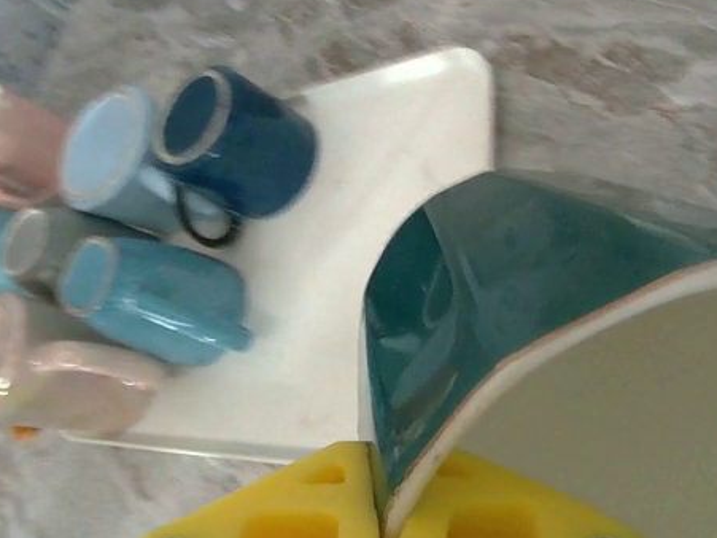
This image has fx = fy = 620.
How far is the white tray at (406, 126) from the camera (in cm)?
42.0
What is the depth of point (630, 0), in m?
0.369
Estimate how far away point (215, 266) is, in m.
0.441
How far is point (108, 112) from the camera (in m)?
0.477
